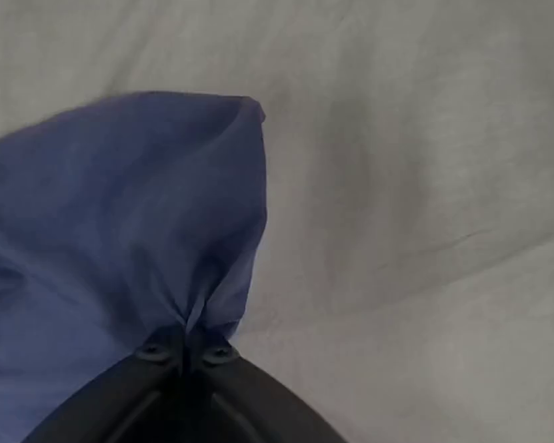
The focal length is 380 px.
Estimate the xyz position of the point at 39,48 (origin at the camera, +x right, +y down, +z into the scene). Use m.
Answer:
(-0.130, -0.095, 0.166)

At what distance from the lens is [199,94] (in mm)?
156

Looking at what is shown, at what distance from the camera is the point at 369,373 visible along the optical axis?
144 millimetres

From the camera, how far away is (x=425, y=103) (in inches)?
7.11

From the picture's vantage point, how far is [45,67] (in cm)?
16.3

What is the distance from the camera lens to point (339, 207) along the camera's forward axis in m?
0.160

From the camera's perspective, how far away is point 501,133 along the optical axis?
18.2 centimetres

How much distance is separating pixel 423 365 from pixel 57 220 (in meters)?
0.159

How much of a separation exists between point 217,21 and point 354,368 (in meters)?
0.180

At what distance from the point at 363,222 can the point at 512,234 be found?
0.080m

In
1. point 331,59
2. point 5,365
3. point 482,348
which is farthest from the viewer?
point 331,59

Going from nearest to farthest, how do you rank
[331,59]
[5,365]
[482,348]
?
[5,365], [482,348], [331,59]

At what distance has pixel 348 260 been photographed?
0.155m

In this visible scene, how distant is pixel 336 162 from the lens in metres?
0.166

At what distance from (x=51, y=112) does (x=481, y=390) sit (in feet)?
0.789

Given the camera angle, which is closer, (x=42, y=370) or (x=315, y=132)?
(x=42, y=370)

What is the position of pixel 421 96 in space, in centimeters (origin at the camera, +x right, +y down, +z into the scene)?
(7.6, -6.0, 18.1)

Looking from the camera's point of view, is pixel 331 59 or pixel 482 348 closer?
pixel 482 348

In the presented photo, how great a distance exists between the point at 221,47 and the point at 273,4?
0.045 m

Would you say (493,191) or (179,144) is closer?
(179,144)

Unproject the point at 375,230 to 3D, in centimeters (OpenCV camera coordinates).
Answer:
(4.2, 0.5, 15.9)

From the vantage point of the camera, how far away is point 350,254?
0.155 metres

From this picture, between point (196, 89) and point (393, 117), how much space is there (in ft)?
0.315
